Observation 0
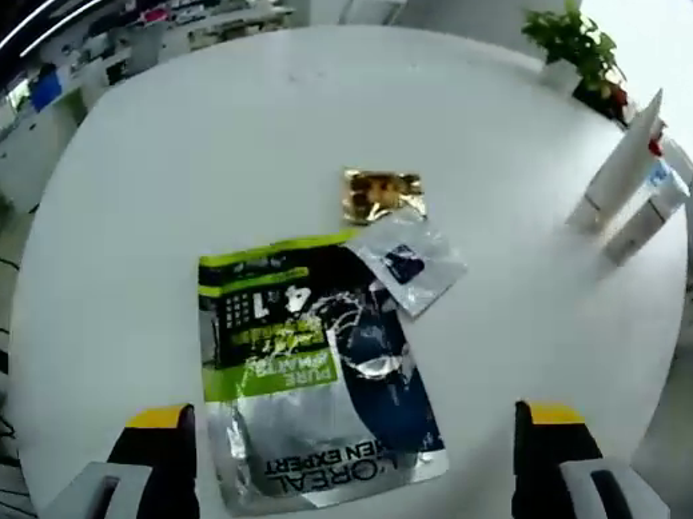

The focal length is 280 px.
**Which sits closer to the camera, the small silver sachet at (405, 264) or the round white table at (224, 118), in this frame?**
the small silver sachet

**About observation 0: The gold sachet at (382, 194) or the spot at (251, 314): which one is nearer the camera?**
the spot at (251, 314)

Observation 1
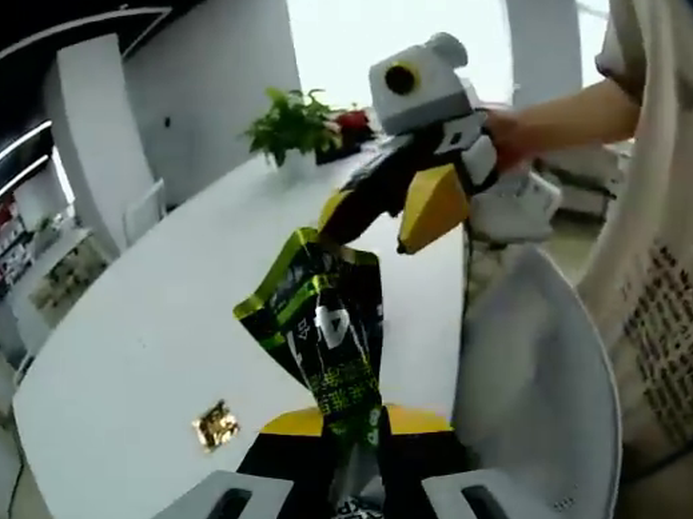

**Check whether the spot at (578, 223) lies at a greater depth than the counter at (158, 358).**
yes

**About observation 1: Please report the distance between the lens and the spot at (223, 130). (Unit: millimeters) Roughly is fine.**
2376 millimeters

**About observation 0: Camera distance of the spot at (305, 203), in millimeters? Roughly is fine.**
207 millimeters

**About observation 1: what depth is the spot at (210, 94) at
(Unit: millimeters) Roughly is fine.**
2148 millimeters

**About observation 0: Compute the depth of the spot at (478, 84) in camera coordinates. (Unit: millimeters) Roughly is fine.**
433 millimeters

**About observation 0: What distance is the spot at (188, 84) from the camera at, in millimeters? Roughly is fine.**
388 millimeters

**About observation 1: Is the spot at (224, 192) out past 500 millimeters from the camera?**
yes

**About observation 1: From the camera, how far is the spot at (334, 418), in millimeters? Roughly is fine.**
89 millimeters

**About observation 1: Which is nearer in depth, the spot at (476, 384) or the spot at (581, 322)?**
the spot at (581, 322)

